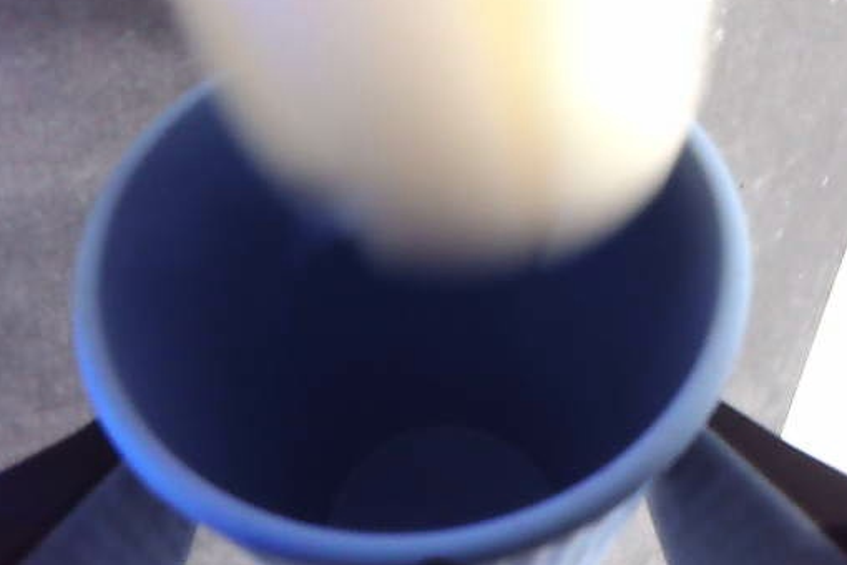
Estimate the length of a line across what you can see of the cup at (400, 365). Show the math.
Actual size: about 6.3 cm
Edges: (75, 337), (718, 394)
Apparent size = sqrt((718 - 75)^2 + (394 - 337)^2) = 646 px
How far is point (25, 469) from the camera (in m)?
0.076
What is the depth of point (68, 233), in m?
0.163
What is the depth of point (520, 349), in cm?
13.9
